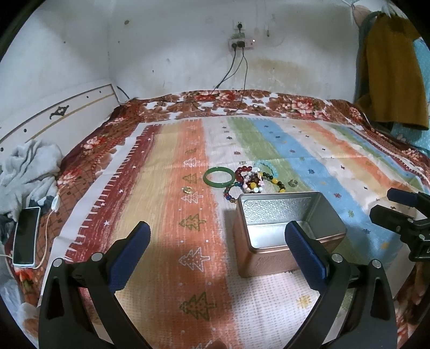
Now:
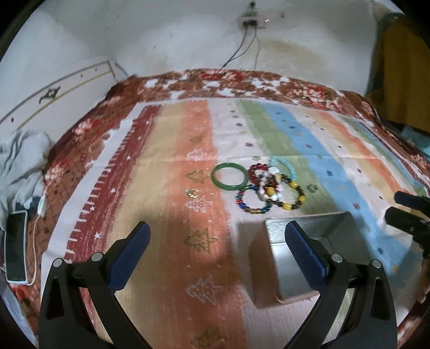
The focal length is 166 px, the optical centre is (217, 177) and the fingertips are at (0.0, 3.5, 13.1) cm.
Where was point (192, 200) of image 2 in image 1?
[187, 195]
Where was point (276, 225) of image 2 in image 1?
[250, 203]
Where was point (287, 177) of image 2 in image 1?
[269, 175]
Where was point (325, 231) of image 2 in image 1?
[304, 215]
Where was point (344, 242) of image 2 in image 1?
[321, 221]
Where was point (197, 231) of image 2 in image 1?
[190, 216]
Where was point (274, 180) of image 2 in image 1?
[256, 177]
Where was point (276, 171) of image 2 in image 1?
[258, 170]
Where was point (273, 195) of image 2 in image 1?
[255, 188]
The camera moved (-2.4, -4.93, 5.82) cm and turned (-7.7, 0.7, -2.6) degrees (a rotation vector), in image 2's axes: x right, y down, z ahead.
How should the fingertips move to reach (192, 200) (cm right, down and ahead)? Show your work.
In image 1: (187, 195)
Lens distortion: small
Without the rotation = (187, 195) rotated by (7.7, -0.7, 2.6) degrees = (185, 171)
Disparity in y = 171 - 200 = -29 px
Pixels from centre = 171 - 177 = -6 px
Depth = (focal length * move down - pixels from centre * move ahead) / disparity = (166 * (-4.93) - (-6) * 5.82) / (-29) = (-818.38 - (-34.92)) / (-29) = -783.46 / (-29) = 27.0 cm
Right of the camera = (x - centre x) * depth / focal length = (192 - 217) * 27.0 / 166 = -4.1 cm
Down from the camera = (y - centre y) * depth / focal length = (200 - 177) * 27.0 / 166 = 3.7 cm
Offset = (right, down, depth) - fingertips = (-4.1, 3.7, 27.0) - (0.0, 3.5, 13.1) = (-4.1, 0.2, 13.9) cm
Is that point where the fingertips would close? no
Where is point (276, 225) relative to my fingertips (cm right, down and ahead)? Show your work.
In image 1: (250, 203)
Lens distortion: too large to triangulate
Estimated depth ≈ 17.7 cm
Right of the camera ≈ 6.8 cm
Down from the camera ≈ 5.6 cm
Offset = (right, down, depth) - fingertips = (6.8, 5.6, 17.7) - (0.0, 3.5, 13.1) = (6.8, 2.1, 4.6) cm
Is that point where the fingertips would close? no
